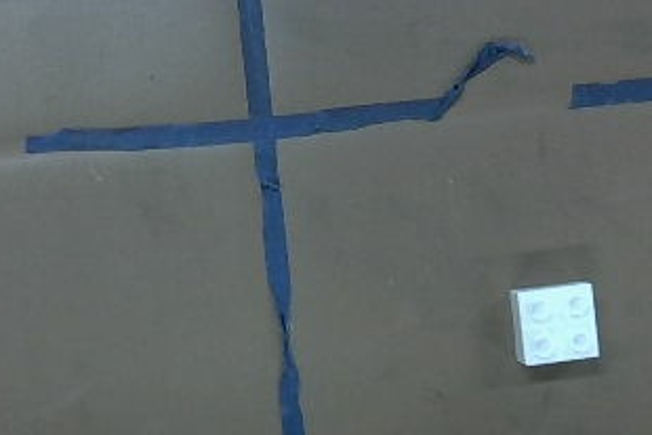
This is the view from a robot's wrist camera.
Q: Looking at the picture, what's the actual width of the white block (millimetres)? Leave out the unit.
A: 35
